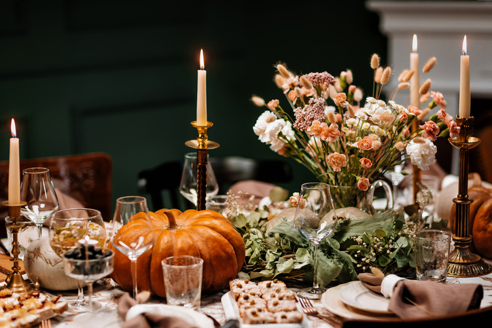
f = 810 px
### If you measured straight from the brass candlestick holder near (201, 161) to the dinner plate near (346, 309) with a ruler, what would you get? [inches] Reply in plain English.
Straight-line distance, the brass candlestick holder near (201, 161) to the dinner plate near (346, 309): 16.5 inches.

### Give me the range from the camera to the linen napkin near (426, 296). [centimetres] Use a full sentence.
Relative to the camera, the linen napkin near (426, 296) sits at a depth of 134.5 centimetres.

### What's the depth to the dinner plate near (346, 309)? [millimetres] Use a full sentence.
From where the picture was taken, the dinner plate near (346, 309) is about 1391 millimetres away.

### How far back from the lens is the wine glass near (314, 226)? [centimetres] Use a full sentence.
The wine glass near (314, 226) is at a depth of 142.8 centimetres.

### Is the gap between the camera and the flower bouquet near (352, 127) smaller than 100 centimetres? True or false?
false

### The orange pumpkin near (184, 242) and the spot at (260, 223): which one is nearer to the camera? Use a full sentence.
Of the spot at (260, 223) and the orange pumpkin near (184, 242), the one nearer the lens is the orange pumpkin near (184, 242).

